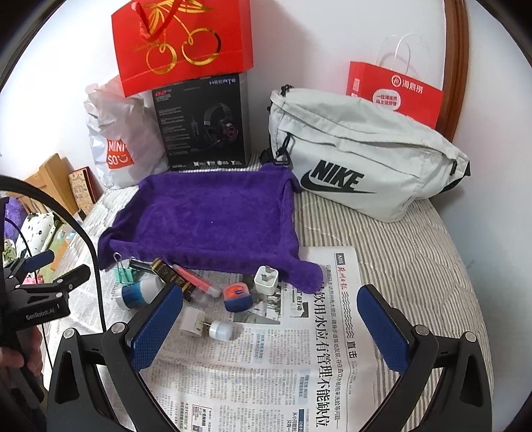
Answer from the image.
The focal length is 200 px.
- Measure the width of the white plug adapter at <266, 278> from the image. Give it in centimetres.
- About 3.0 centimetres.
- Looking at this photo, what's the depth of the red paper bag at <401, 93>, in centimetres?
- I'd estimate 30.4 centimetres.
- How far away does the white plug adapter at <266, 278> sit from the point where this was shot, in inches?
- It's 9.9 inches away.
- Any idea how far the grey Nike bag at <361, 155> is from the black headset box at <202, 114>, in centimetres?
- They're about 33.6 centimetres apart.
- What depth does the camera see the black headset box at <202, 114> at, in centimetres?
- Somewhere near 38.3 centimetres.
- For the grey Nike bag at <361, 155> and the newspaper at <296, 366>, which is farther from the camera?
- The grey Nike bag, I'd say.
